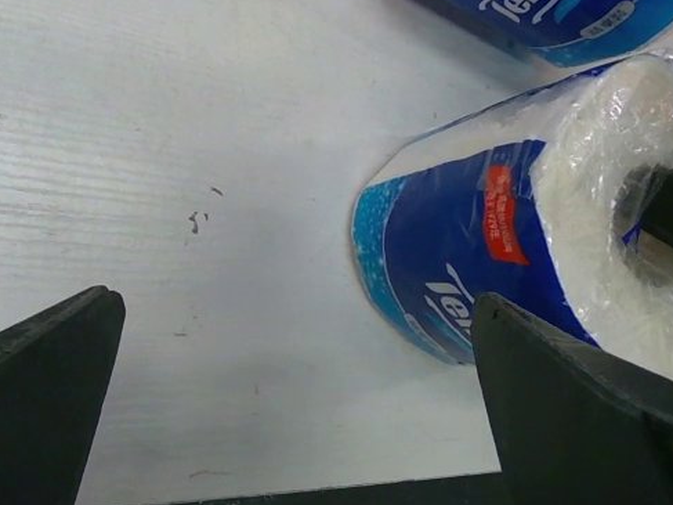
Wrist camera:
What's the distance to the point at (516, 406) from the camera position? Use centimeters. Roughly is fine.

11 centimeters

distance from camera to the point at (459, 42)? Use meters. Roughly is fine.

0.31 meters

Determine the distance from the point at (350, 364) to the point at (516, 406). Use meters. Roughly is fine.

0.16 meters

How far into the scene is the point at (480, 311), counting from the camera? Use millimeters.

138 millimeters

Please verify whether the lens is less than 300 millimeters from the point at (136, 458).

yes

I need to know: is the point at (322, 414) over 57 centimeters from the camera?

no

